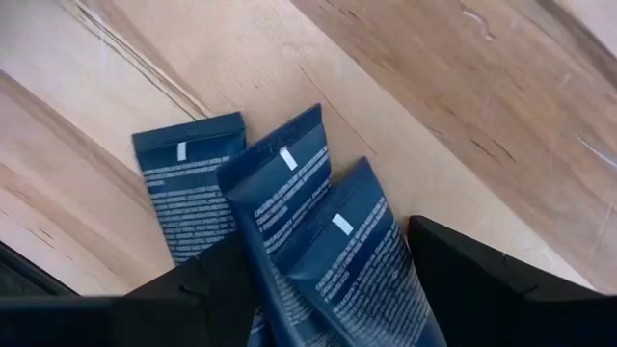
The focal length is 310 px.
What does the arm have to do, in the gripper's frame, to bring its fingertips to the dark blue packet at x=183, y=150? 56 mm to the left, 25 mm up and 8 mm forward.
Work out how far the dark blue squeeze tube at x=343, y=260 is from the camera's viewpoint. 87 mm.
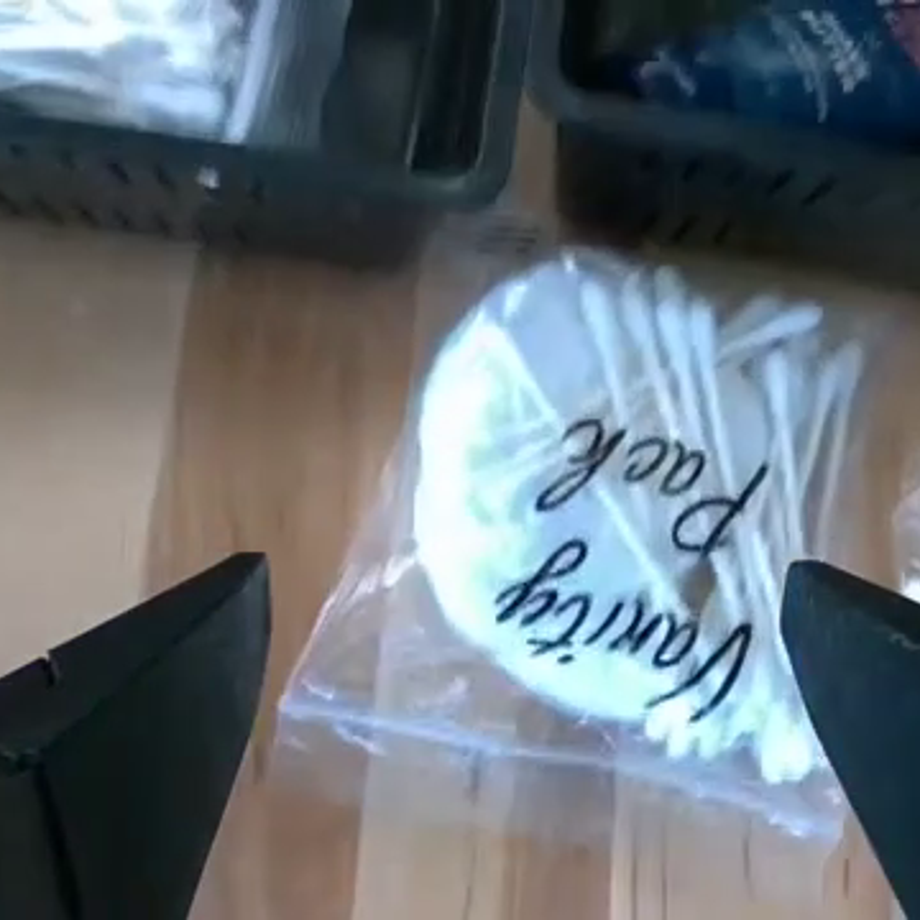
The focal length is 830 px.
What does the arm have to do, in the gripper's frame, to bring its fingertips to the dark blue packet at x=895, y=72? 75 mm to the right, 73 mm up and 81 mm forward.
